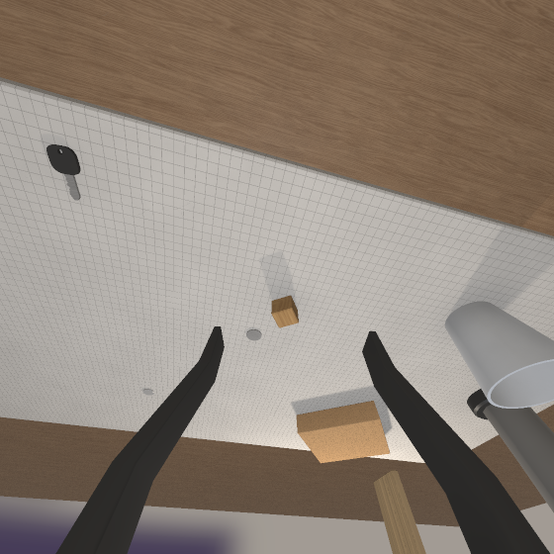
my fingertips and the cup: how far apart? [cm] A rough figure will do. 22
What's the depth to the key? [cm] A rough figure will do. 19
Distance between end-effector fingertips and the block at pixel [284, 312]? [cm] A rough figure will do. 11
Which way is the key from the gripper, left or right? left
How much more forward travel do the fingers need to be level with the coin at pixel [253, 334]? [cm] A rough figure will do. 11
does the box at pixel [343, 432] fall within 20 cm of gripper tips No.
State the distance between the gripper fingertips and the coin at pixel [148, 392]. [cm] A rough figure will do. 37
